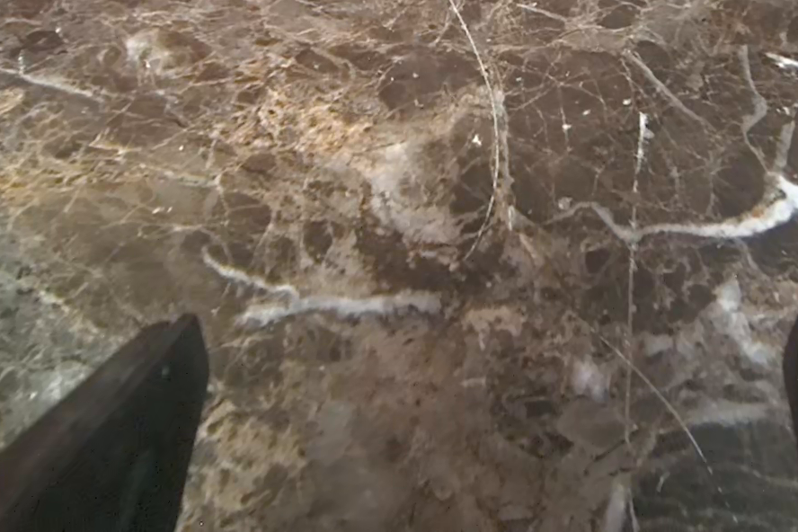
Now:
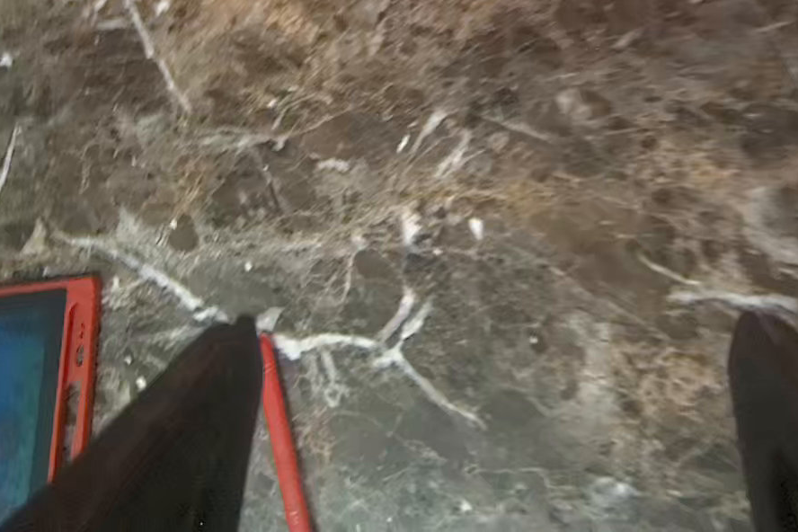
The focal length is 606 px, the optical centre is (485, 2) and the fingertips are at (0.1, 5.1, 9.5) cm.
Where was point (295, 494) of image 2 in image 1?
out of view
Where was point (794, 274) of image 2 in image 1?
[436, 257]
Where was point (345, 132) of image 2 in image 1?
out of view
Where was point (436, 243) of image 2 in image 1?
out of view
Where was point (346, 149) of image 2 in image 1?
out of view
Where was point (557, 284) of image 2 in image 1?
[43, 320]
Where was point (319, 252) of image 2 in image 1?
out of view
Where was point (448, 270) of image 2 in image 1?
out of view
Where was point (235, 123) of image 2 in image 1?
out of view
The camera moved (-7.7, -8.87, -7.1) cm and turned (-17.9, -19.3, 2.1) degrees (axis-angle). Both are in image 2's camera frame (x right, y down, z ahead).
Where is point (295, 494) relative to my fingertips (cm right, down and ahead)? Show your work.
Match in image 1: out of view, so can't triangulate
Estimated depth ≈ 24.6 cm
Right of the camera ≈ -7.7 cm
Down from the camera ≈ 18.7 cm
From the fingertips = (right, down, depth) - fingertips = (-7.7, 18.7, 24.6) - (0.1, 5.1, 9.5) = (-7.8, 13.6, 15.1) cm
Would the fingertips close on that exact spot? no
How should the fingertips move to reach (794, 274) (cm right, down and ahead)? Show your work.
Match in image 1: (436, 257)
Lens distortion: small
With the camera's turn undone = (436, 257) rotated by (17.9, 19.3, -2.1) degrees = (647, 55)
Shift in y = 55 - 274 = -219 px
Pixels from centre = 55 - 2 = 53 px
Depth = (focal length * move down - pixels from centre * move ahead) / shift = (606 * (-8.87) - 53 * (-7.1)) / (-219) = (-5375.22 - (-376.3)) / (-219) = -4998.92 / (-219) = 22.8 cm
Right of the camera ≈ 11.7 cm
Down from the camera ≈ 9.5 cm
From the fingertips = (right, down, depth) - fingertips = (11.7, 9.5, 22.8) - (0.1, 5.1, 9.5) = (11.6, 4.4, 13.3) cm
Would the fingertips close on that exact spot? no
